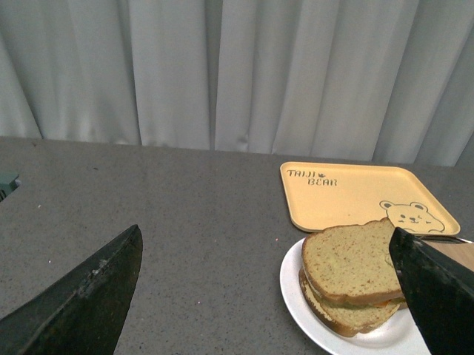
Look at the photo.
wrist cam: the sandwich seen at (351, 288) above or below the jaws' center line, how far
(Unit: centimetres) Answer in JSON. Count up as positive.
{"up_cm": -21.1}
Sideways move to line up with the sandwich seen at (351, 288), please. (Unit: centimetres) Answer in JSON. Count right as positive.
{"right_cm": 12.6}
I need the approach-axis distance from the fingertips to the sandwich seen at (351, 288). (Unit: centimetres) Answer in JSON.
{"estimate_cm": 15.8}
